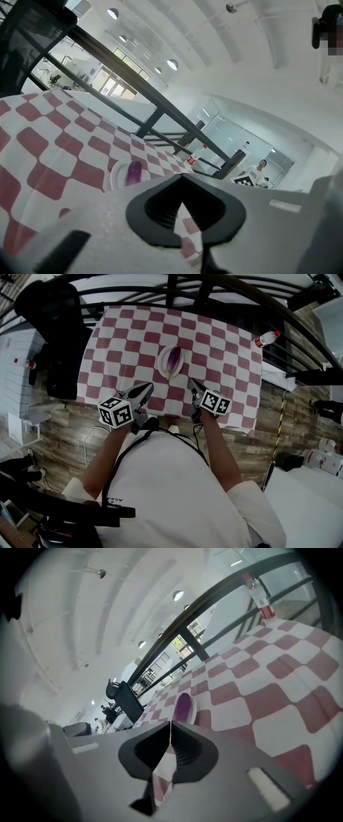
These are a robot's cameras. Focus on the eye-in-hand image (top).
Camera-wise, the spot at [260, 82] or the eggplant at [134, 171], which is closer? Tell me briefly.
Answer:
The eggplant at [134, 171] is in front.
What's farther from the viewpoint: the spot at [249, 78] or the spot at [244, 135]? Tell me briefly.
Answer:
It's the spot at [244, 135].
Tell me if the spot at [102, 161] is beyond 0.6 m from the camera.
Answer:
no
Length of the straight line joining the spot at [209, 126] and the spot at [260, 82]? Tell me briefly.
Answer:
About 2.89 m apart.
